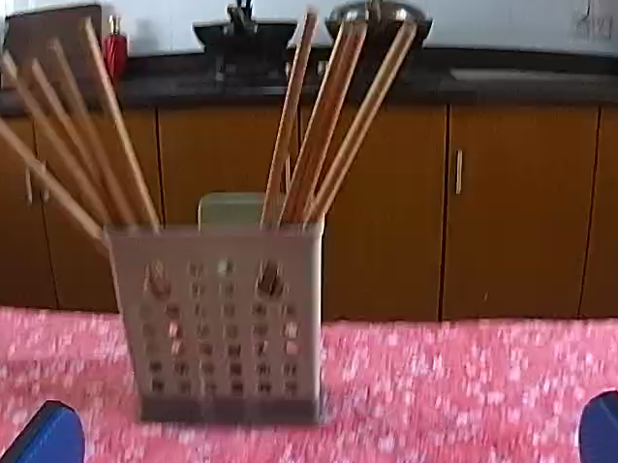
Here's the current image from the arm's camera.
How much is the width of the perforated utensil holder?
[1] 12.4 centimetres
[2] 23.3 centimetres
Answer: [1]
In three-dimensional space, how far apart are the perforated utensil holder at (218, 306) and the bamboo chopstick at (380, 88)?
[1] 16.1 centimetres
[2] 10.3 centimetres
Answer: [1]
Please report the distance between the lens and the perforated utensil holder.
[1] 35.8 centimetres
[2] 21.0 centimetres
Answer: [1]
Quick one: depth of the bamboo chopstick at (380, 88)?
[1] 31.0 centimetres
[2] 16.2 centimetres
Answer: [1]
